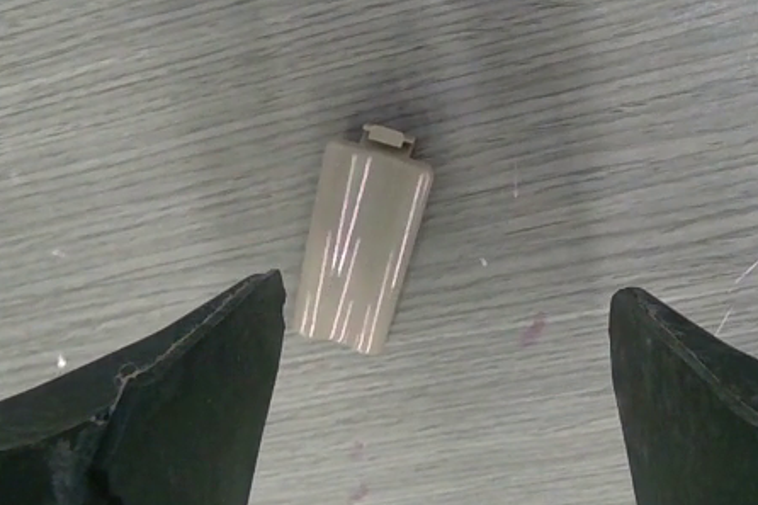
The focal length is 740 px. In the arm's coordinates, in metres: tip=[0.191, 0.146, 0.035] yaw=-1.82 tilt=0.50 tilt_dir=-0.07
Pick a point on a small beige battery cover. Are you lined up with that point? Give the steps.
Small beige battery cover: at (376, 181)
Going straight down, the gripper lands at: (456, 247)
Error right in the image: about -0.016 m
Error up in the image: about 0.021 m
Image right, in the arm's axes = (cos(yaw), sin(yaw)) = (cos(-1.82), sin(-1.82)) = (-0.247, -0.969)
Image up, in the arm's axes = (-sin(yaw), cos(yaw)) = (0.969, -0.247)
Move = error right * image right + error up * image up = -0.016 * (-0.247, -0.969) + 0.021 * (0.969, -0.247) = (0.024, 0.010) m
Goal = tip + move = (0.191, 0.146) + (0.024, 0.010) = (0.215, 0.156) m
Length of the move = sqrt(0.024^2 + 0.010^2) = 0.026 m
Lined up (within 0.02 m)? 0.026 >= 0.02, so no
